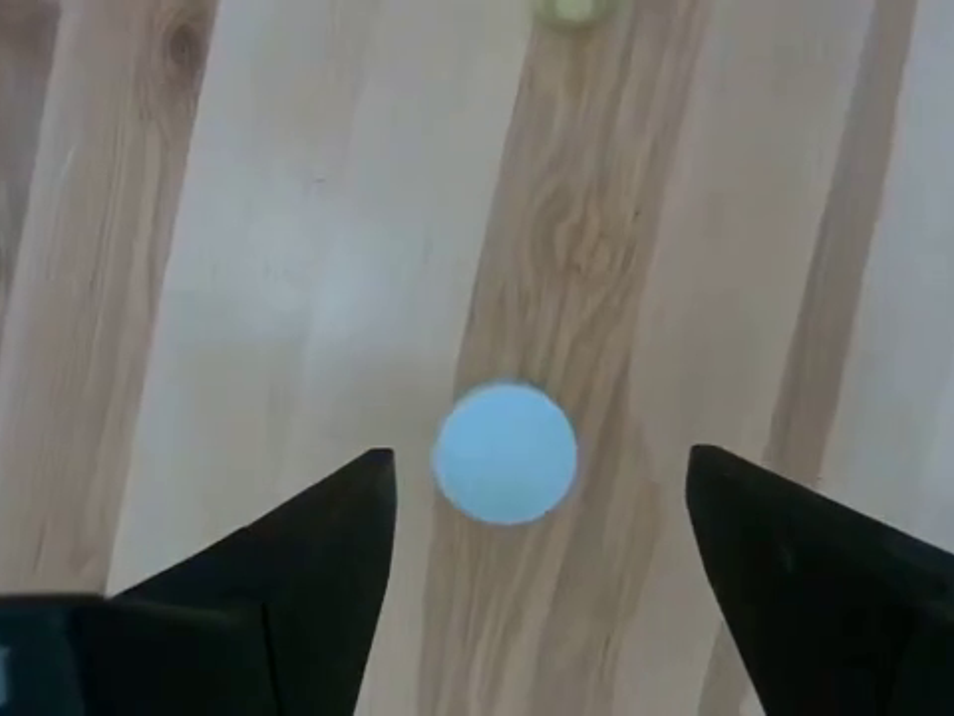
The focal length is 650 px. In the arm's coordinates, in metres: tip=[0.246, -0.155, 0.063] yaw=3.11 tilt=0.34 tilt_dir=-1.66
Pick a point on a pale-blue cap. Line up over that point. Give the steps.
Pale-blue cap: at (505, 456)
Where the gripper would land: (541, 464)
Offset right in the picture ≈ -0.007 m
Offset up in the picture ≈ 0.002 m
Picture right, in the arm's axes = (cos(yaw), sin(yaw)) = (cos(3.11), sin(3.11)) = (-1.000, 0.032)
Picture up, in the arm's axes = (-sin(yaw), cos(yaw)) = (-0.032, -1.000)
Move = offset right × picture right + offset up × picture up = -0.007 × (-1.000, 0.032) + 0.002 × (-0.032, -1.000) = (0.007, -0.002) m
Goal = tip + move = (0.246, -0.155) + (0.007, -0.002) = (0.253, -0.157) m
Length of the move = √(0.007² + (-0.002)²) = 0.007 m
Already lined up (within 0.02 m)? 0.007 < 0.02, so yes
